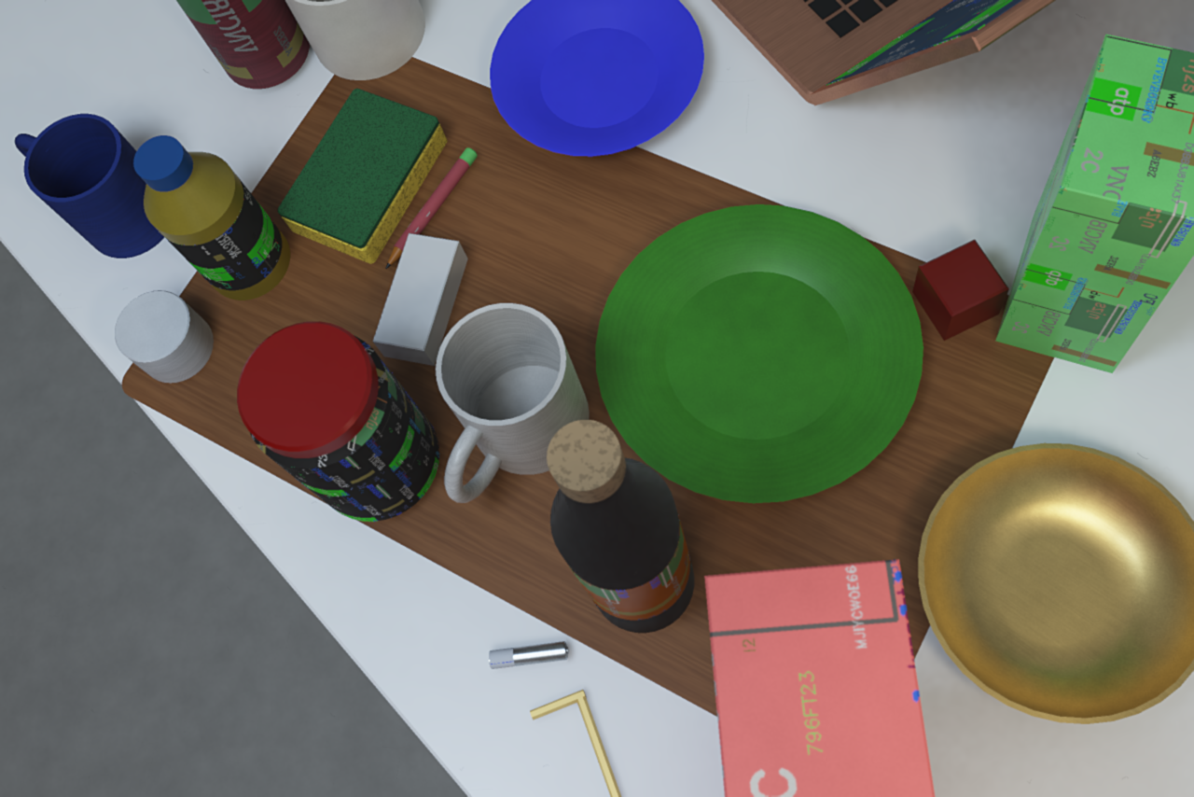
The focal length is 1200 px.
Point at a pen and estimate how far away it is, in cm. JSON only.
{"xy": [435, 202], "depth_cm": 79.3}
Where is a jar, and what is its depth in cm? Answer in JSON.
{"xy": [338, 421], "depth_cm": 60.9}
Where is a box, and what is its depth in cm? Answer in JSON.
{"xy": [1110, 211], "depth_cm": 55.4}
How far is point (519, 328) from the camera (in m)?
0.692
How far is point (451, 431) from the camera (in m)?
0.741
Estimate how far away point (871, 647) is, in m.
0.363
